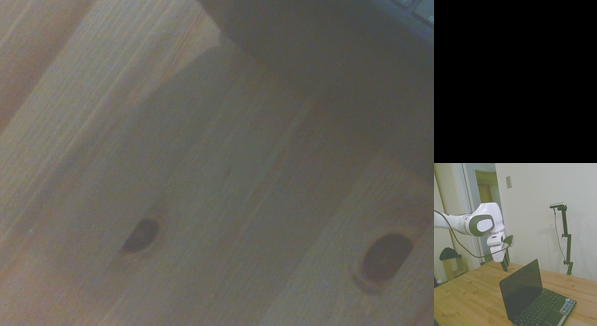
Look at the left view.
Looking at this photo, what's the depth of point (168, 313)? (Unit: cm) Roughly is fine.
Close to 34 cm.
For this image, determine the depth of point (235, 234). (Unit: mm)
About 345 mm from the camera.
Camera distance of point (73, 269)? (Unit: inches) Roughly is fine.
It's about 14 in away.
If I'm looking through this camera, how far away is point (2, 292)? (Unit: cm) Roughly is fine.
That's 36 cm.
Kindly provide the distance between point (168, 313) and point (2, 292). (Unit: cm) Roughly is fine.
Estimated: 10 cm.
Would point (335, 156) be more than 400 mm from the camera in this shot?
no
